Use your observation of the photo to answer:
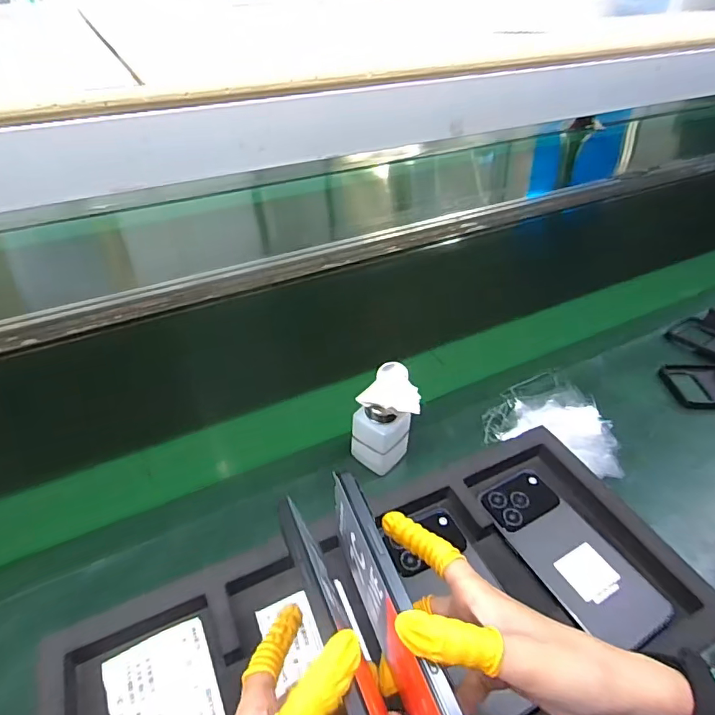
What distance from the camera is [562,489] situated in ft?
1.562

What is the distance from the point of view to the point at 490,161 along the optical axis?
2.161 meters

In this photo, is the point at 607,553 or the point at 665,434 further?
the point at 665,434

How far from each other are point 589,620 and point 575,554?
54 millimetres

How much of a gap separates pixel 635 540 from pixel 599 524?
3.3 cm

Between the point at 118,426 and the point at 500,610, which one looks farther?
the point at 118,426

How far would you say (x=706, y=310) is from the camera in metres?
0.804

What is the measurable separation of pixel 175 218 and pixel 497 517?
237.7 cm

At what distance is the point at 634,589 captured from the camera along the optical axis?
0.396 meters

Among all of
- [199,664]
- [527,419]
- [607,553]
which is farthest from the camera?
[527,419]

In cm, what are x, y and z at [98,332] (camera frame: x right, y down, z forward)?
(-41.1, -4.0, 76.6)

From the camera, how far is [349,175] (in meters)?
2.696

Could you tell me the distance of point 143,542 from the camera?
513mm

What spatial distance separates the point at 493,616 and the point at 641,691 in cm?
7.3

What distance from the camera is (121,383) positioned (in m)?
0.784

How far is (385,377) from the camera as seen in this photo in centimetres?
52.8

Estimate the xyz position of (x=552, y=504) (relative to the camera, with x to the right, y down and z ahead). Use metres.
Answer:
(0.183, 0.138, 0.451)

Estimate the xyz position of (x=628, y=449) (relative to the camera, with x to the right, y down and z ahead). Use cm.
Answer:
(34.6, 11.7, 61.5)

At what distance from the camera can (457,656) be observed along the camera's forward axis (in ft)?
0.728

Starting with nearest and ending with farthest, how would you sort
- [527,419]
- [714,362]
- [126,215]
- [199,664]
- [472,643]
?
[472,643], [199,664], [527,419], [714,362], [126,215]

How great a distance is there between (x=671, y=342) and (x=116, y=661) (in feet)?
2.757

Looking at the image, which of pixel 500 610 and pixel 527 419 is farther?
pixel 527 419

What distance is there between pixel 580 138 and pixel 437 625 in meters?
1.976
